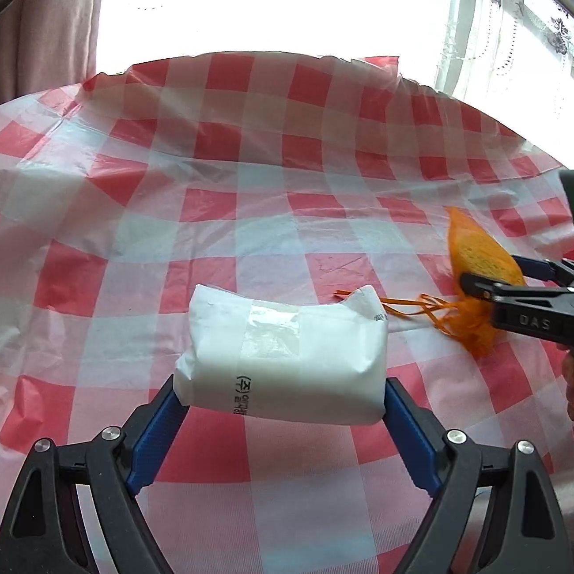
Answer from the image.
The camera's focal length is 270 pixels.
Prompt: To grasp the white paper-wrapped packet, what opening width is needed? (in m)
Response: That'd be about 0.046 m.

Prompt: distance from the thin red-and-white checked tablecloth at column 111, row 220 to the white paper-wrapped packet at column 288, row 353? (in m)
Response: They're about 0.206 m apart.

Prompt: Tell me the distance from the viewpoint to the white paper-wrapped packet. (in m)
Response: Looks like 0.095 m.

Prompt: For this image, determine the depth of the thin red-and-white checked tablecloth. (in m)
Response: Its depth is about 0.197 m.

